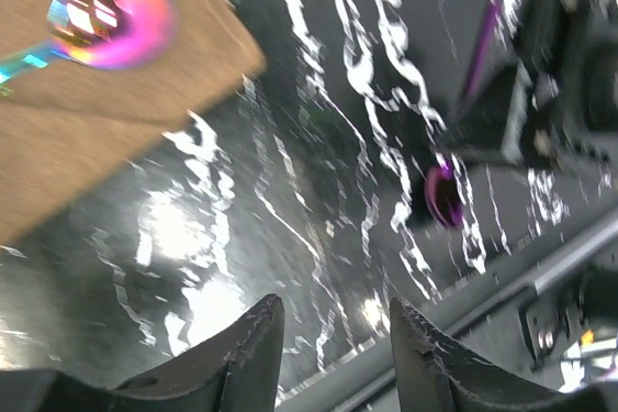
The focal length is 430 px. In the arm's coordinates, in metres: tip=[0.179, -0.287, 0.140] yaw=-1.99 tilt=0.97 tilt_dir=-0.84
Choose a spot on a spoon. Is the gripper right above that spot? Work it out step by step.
Spoon: at (105, 28)
Spot straight below the gripper: (232, 281)
Error right in the image ≈ -0.070 m
Error up in the image ≈ 0.122 m
Image right, in the arm's axes = (cos(yaw), sin(yaw)) = (cos(-1.99), sin(-1.99)) = (-0.407, -0.913)
Image up, in the arm's axes = (-sin(yaw), cos(yaw)) = (0.913, -0.407)
Move = error right × image right + error up × image up = -0.070 × (-0.407, -0.913) + 0.122 × (0.913, -0.407) = (0.140, 0.014) m
Target = tip + move = (0.179, -0.287) + (0.140, 0.014) = (0.319, -0.273) m
Distance to move = √(0.140² + 0.014²) = 0.141 m
Lined up (within 0.02 m)? 0.141 ≥ 0.02, so no
